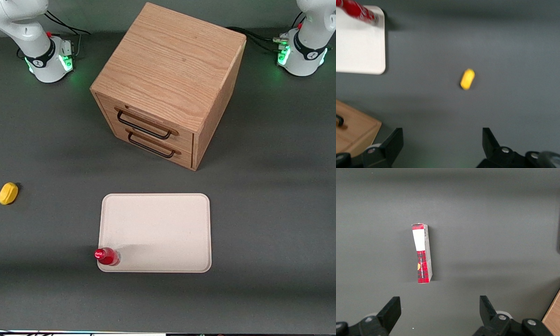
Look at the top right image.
Query: How far is the bottle located at (359, 10) from me, looking through this camera in cm?
Result: I'd estimate 42.5 cm.
Query: how far between the point at (453, 134) and the bottle located at (359, 10)
[cm]
Result: About 59.7 cm, straight-line.
Query: What distance is the point at (474, 107) from the camera at in cm?
Result: It's roughly 60.6 cm from the lens.
Query: From this vantage point, how far off is the point at (354, 131) in cm?
Result: 50.1 cm or so.
Query: How much farther into the scene does the point at (470, 155) lie than the point at (480, 20) in cm?
Result: 10.9 cm, approximately.
Query: Need depth of the point at (428, 5) from the camera. [cm]
Result: The camera is 52.8 cm from the point at (428, 5).
Query: Where along the depth axis is the point at (453, 134), counting from the camera in cm?
Result: 62.9 cm, roughly.
Query: Straight-line distance, the point at (428, 5) to the point at (470, 155) in cm?
Result: It's about 69.0 cm.
